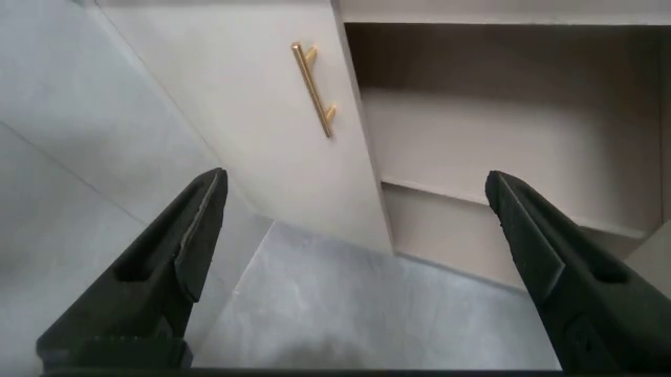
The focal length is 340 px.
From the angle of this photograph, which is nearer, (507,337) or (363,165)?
(363,165)

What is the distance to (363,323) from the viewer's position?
86.9 cm

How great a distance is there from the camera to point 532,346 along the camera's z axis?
2.450 feet

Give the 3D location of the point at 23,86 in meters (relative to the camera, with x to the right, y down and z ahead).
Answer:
(-0.440, -0.145, 0.483)

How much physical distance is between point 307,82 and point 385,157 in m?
0.220

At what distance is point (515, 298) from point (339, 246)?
46.6 cm

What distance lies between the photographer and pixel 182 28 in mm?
434

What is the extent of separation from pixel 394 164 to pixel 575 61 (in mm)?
367

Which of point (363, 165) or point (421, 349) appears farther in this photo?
point (421, 349)

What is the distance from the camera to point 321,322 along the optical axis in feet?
2.944

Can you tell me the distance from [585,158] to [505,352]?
49.2 cm

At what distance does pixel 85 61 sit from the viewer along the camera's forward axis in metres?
0.532

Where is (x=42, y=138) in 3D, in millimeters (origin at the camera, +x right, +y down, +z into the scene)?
(-449, -76, 525)

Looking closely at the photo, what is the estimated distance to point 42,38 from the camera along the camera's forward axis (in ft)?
1.584

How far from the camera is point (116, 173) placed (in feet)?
2.070

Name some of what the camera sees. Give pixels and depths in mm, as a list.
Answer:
- shelf (493,136): 535 mm

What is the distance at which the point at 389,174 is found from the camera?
54.8 centimetres

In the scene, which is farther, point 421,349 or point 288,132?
point 421,349
